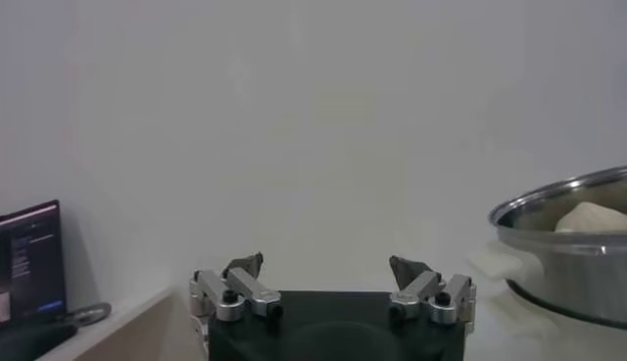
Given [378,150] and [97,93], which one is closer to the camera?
[378,150]

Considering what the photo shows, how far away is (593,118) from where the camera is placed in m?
0.587

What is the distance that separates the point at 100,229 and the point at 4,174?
0.841ft

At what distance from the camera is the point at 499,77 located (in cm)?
59.8

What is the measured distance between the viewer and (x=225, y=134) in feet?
2.136

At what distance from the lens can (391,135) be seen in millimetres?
619

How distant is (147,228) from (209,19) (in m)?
0.446

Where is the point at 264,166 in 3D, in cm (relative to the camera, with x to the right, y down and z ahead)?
(-9.9, -3.9, 64.4)

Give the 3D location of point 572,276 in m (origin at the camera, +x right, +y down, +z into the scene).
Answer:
(0.215, 0.075, 0.265)

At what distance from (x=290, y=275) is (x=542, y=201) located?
1.448 feet

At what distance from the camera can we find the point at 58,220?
675 mm

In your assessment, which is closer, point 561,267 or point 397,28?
point 561,267

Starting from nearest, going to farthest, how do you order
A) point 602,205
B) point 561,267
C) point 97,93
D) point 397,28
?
point 561,267 < point 602,205 < point 397,28 < point 97,93

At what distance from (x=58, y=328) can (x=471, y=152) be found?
2.410 feet

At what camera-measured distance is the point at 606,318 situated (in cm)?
25.1

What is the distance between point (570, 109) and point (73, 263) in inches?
40.94

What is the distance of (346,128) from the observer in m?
0.627

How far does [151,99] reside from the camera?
0.667 m

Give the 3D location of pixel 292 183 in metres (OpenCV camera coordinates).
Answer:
(-0.042, -0.004, 0.639)

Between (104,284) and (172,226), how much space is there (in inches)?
7.92

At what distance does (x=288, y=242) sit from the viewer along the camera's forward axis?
642 mm

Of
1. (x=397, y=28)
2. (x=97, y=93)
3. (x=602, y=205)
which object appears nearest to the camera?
(x=602, y=205)
